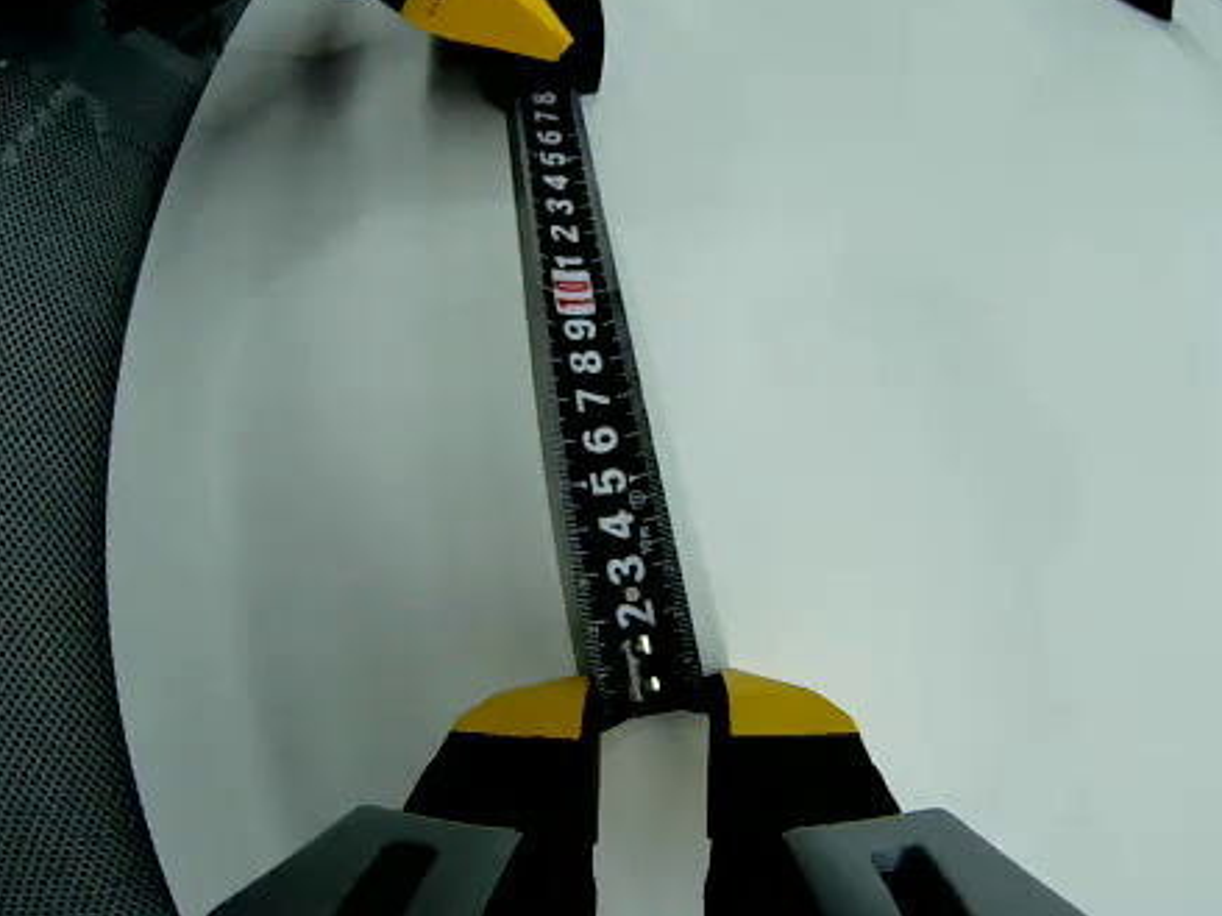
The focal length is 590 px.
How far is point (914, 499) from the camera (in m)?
0.141
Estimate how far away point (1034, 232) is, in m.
0.170
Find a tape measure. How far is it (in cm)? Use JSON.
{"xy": [622, 563], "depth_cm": 11.4}
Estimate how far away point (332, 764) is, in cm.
11.6
